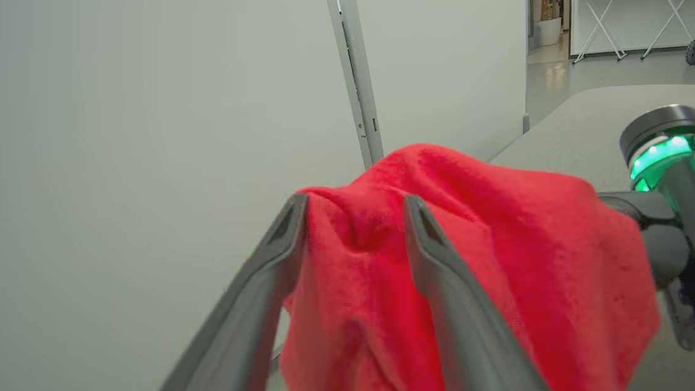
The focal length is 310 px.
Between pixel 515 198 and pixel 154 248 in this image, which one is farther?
pixel 154 248

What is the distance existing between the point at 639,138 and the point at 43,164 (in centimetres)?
64.2

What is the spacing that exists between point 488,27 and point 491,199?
48.38 inches

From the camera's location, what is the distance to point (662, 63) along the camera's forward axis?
270.7 centimetres

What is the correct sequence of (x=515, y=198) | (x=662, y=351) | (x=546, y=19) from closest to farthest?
(x=515, y=198)
(x=662, y=351)
(x=546, y=19)

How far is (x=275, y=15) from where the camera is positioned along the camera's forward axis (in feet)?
1.902

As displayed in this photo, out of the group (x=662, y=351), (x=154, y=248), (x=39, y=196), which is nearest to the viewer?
(x=662, y=351)

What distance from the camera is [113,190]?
46.7 centimetres

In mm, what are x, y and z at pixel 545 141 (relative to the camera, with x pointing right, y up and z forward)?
(513, 141, 770)

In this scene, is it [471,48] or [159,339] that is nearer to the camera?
[159,339]

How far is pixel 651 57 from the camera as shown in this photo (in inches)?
115.68

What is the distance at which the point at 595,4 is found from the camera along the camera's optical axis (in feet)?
9.989

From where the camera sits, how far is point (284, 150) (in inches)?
25.74

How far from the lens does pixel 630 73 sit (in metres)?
2.665

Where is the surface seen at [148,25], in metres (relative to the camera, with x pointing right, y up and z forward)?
(-0.307, 0.263, 0.448)

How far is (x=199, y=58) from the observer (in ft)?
1.668

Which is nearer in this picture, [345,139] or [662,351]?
[662,351]

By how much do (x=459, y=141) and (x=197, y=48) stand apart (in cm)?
88.7

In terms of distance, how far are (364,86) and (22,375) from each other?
84.7 centimetres

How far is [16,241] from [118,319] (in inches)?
7.68

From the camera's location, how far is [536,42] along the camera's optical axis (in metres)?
4.198

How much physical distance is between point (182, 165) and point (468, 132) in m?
0.959

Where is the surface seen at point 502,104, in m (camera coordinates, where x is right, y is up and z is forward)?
(0.650, 0.379, 1.248)
